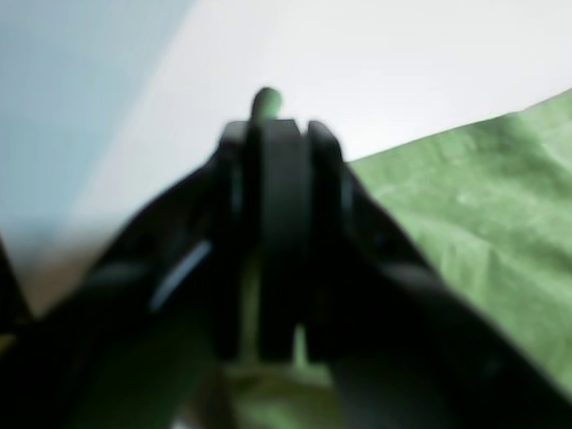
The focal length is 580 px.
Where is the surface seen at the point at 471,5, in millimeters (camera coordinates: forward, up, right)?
(334, 122, 108)

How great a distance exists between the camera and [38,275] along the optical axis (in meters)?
0.194

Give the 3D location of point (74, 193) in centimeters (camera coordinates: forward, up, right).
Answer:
(20.7, 0.8, -7.8)

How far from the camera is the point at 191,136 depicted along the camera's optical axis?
0.768 feet

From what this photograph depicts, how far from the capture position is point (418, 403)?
0.236 feet

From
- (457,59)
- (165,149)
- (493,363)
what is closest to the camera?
(493,363)

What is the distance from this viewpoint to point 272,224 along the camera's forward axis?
0.315 ft

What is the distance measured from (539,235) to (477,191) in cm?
4.1

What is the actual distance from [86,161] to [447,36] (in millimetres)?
211

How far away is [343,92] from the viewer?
276 mm

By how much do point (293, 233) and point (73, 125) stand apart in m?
0.148

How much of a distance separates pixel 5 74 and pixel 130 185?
6.2cm

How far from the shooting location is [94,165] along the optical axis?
213 mm

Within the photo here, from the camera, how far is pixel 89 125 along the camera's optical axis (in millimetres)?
217

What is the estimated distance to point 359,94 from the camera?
0.280 meters

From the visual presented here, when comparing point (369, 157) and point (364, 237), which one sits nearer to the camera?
point (364, 237)

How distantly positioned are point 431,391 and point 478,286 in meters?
0.216

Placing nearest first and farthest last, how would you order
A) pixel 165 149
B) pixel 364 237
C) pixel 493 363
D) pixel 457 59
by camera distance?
pixel 493 363 → pixel 364 237 → pixel 165 149 → pixel 457 59

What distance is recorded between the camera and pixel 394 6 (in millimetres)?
309

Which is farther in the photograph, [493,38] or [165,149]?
[493,38]

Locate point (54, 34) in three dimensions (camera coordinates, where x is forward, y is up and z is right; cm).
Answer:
(22.2, 7.1, -9.2)

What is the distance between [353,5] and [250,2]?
0.195 feet

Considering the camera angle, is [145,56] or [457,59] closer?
[145,56]
